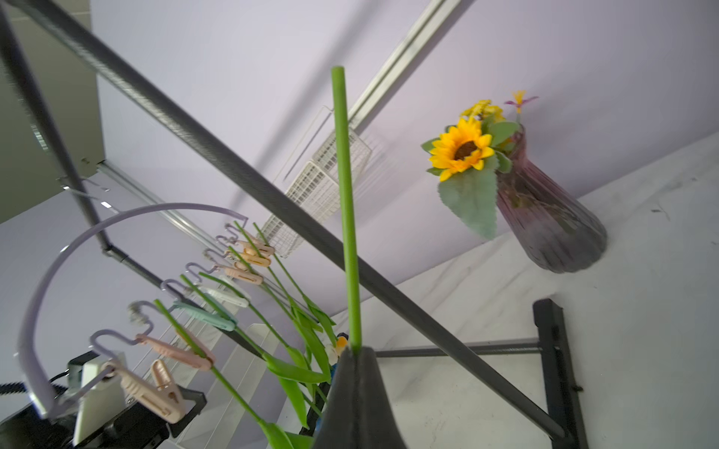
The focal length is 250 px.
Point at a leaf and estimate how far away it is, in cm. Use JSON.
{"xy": [468, 192], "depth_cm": 28.8}
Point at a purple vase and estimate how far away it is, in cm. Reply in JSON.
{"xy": [560, 232], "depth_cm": 35.6}
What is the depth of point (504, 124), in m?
0.279
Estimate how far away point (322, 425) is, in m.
0.062
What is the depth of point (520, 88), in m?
0.403
